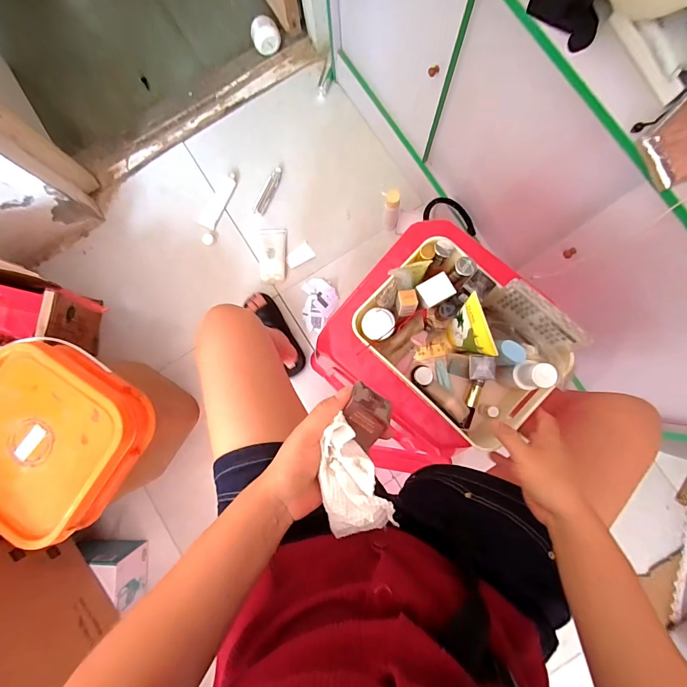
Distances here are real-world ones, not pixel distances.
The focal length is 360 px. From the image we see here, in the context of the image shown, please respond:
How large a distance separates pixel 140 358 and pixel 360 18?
1067 millimetres

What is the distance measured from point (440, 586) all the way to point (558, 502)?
0.132 m

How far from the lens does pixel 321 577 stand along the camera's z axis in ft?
1.061

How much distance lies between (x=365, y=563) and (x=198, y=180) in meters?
1.112

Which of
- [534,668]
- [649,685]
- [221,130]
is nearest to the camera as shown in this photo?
[649,685]

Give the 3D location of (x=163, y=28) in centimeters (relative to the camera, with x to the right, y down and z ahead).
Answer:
(-63.9, -111.9, 129.6)

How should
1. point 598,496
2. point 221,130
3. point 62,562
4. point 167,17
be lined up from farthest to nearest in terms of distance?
point 167,17 → point 221,130 → point 62,562 → point 598,496

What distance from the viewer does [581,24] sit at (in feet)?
1.456

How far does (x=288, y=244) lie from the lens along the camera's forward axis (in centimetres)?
105.4

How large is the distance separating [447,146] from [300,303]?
552 mm

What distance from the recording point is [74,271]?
1.054 meters

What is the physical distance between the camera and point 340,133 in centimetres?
108.4

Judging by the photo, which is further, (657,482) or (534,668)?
(657,482)

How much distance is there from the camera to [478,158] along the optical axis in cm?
89.2

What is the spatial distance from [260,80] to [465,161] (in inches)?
27.76

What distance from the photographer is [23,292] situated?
0.832 metres

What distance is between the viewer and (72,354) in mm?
721

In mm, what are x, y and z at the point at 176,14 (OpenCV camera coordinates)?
(-589, -1162, 1288)

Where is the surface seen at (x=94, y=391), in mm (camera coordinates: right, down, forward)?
(-457, 88, 668)

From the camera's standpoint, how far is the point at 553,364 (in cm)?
42.1

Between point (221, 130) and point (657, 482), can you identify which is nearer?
point (657, 482)

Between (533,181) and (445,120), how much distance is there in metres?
0.257

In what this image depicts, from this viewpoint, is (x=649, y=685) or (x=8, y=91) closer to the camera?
(x=649, y=685)
